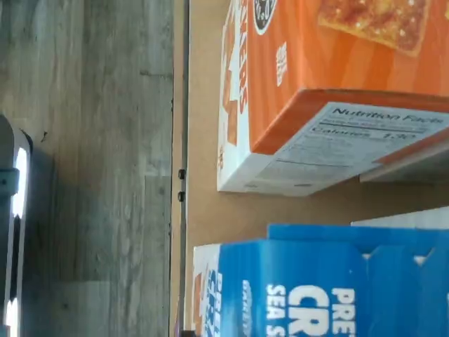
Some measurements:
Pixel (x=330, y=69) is 21 cm above the shelf.
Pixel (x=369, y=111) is 19 cm above the shelf.
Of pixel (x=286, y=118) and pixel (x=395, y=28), pixel (x=395, y=28) is higher.
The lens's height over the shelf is 32 cm.
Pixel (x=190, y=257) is 0 cm above the shelf.
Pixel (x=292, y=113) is 19 cm above the shelf.
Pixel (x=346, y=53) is 21 cm above the shelf.
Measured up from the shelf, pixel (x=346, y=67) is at 21 cm.
